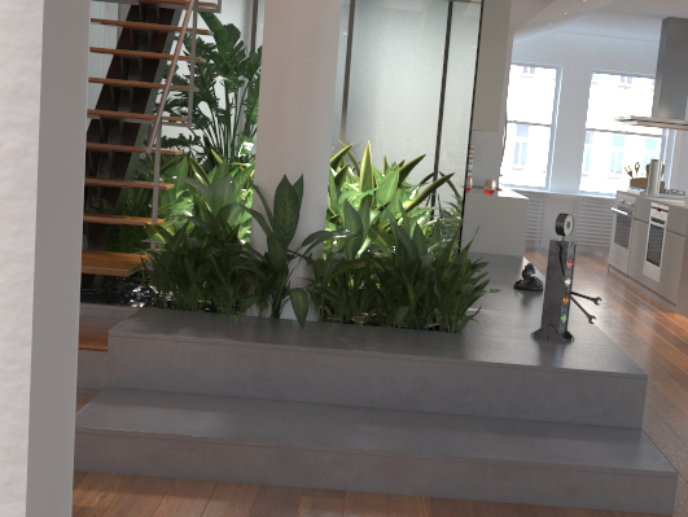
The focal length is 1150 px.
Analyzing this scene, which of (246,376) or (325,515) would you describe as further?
(246,376)

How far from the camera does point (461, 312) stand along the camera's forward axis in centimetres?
505

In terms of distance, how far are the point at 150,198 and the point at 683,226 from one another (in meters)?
4.65

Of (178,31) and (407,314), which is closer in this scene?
(407,314)

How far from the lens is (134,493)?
3726 mm

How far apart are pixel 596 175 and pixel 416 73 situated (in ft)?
16.9

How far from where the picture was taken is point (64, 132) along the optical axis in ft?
3.53

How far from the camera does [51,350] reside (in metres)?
1.10

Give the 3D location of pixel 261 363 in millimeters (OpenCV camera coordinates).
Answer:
(-318, 406, 4458)

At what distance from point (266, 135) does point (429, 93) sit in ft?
14.5

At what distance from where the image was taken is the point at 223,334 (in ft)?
15.0

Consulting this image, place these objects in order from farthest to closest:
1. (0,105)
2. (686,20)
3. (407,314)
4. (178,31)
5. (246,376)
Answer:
(686,20), (178,31), (407,314), (246,376), (0,105)

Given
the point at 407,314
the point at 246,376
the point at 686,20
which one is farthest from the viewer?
the point at 686,20

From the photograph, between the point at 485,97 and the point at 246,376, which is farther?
the point at 485,97

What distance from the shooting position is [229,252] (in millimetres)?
4973

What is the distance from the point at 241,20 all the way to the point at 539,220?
18.6 feet

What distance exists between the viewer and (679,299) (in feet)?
29.2

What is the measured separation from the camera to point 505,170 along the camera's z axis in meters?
13.8

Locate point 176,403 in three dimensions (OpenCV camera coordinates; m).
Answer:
(-0.62, 0.54, 4.31)

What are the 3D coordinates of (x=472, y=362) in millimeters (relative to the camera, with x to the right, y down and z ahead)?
(498, 402, 4427)

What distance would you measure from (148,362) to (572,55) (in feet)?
33.0

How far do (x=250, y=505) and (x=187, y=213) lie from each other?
210 centimetres

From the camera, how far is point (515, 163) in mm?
13785
